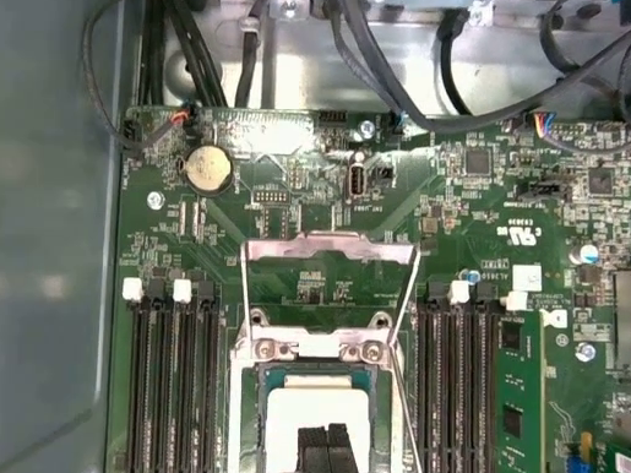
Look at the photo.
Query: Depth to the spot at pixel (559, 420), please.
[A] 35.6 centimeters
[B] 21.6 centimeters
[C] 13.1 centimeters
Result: [B] 21.6 centimeters
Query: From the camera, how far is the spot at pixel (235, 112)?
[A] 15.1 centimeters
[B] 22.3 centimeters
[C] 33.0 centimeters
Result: [B] 22.3 centimeters
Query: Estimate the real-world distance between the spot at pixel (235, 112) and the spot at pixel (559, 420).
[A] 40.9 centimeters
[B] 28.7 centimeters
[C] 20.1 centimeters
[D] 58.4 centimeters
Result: [C] 20.1 centimeters
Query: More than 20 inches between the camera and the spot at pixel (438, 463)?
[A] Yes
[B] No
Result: [B] No
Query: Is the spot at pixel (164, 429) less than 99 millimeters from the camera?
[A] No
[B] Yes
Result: [A] No
